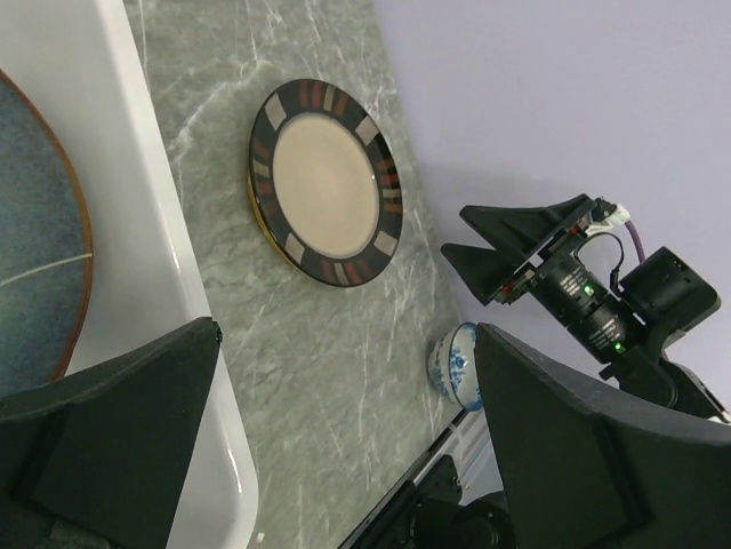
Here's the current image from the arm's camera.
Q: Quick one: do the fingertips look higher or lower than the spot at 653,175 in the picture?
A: Lower.
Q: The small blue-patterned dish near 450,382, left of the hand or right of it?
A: Right.
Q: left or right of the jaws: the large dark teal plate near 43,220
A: Left.
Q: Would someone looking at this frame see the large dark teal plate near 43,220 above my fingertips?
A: Yes.
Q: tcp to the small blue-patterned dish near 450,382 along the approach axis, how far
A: Approx. 17.8 centimetres.
